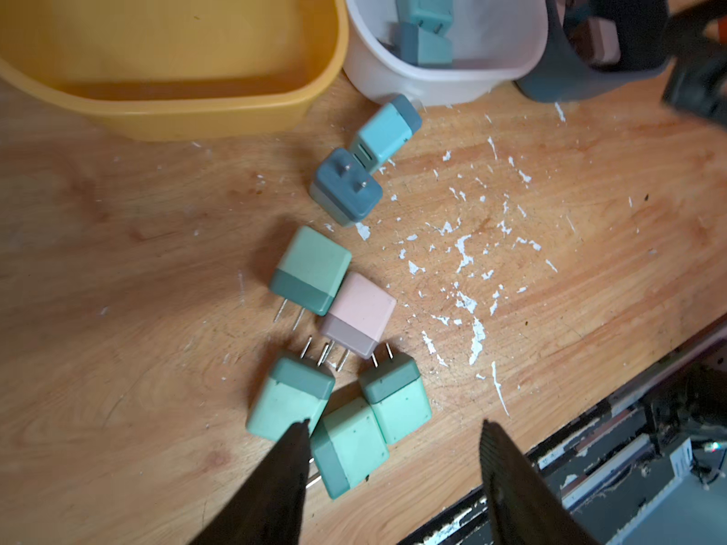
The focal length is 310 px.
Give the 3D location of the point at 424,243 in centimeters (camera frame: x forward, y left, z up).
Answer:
(25.6, -5.3, 2.4)

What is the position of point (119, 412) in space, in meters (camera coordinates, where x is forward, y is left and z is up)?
(0.196, 0.142, -0.076)

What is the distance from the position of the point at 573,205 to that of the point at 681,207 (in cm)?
20.1

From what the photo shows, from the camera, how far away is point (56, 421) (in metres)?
0.19

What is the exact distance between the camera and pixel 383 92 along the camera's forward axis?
0.716 feet

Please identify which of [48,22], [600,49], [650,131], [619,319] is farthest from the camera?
[650,131]

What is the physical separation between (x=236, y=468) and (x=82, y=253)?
15.4 centimetres

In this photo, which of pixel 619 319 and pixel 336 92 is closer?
pixel 336 92

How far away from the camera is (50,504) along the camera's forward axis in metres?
0.19

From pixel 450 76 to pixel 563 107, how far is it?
203 millimetres

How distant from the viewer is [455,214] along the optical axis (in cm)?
26.5

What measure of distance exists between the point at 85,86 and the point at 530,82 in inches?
13.19

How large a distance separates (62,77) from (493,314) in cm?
33.5

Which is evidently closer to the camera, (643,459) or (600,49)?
(600,49)

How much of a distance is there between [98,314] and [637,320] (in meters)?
0.49

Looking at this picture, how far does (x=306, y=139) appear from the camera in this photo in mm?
231

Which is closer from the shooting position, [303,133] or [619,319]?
[303,133]

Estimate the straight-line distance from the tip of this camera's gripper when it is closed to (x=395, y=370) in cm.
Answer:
12.3

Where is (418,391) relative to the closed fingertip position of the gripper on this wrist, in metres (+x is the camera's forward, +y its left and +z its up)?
(0.125, -0.032, -0.033)

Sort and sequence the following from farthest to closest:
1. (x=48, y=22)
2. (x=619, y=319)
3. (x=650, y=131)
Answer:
(x=650, y=131) → (x=619, y=319) → (x=48, y=22)

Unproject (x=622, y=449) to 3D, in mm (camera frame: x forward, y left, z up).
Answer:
(321, -291, -187)

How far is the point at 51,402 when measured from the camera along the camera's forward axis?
188mm

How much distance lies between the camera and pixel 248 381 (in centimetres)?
21.6

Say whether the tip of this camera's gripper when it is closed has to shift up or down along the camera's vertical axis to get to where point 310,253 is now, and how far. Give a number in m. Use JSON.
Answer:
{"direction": "up", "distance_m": 0.060}

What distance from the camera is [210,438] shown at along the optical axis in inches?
8.21

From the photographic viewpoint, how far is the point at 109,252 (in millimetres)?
197

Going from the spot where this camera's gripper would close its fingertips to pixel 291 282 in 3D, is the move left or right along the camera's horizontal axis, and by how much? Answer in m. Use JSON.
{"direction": "left", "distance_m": 0.053}
